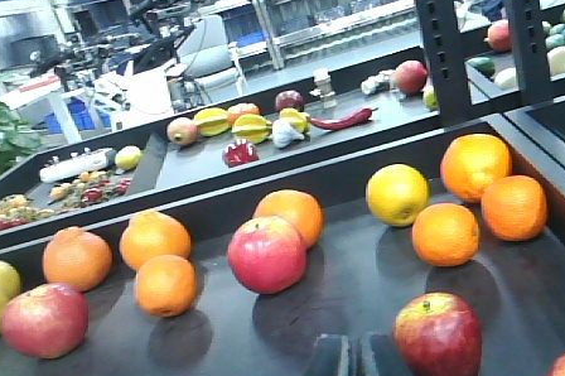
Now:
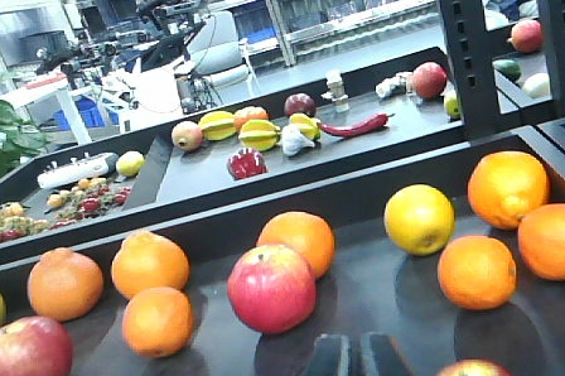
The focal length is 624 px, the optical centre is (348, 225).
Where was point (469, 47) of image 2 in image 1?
[443, 42]
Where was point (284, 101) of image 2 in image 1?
[274, 98]
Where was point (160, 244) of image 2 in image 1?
[165, 221]
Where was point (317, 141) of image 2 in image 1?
[306, 134]
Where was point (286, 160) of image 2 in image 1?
[278, 151]
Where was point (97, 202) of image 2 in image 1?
[99, 192]
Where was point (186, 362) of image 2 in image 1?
[191, 320]
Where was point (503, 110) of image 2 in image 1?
[475, 100]
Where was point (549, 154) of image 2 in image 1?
[511, 136]
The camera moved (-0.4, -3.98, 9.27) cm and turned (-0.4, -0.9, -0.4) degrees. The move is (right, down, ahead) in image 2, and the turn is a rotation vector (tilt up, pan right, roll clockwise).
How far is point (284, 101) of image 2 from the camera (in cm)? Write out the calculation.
Match in image 1: (274, 98)
Lens distortion: small
With the camera's turn undone = (274, 98) rotated by (0.4, 0.9, 0.4) degrees = (285, 93)
Shift in y = 93 - 101 = -8 px, too small to triangulate
Depth ~ 151.2 cm
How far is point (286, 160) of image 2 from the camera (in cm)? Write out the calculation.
Match in image 1: (278, 151)
Lens distortion: small
With the camera's turn undone = (278, 151) rotated by (0.4, 0.9, 0.4) degrees = (288, 146)
Shift in y = 146 - 160 = -14 px
Pixels from centre = 146 - 225 = -79 px
Depth = (focal length * move down - pixels from centre * move ahead) / shift = (624 * (-3.98) - (-79) * 9.27) / (-14) = (-2483.52 - (-732.33)) / (-14) = -1751.19 / (-14) = 125.1 cm
